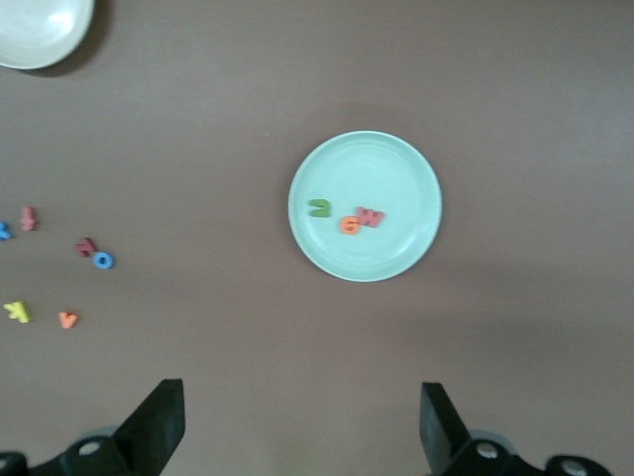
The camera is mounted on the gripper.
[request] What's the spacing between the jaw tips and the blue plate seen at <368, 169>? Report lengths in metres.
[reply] 0.414
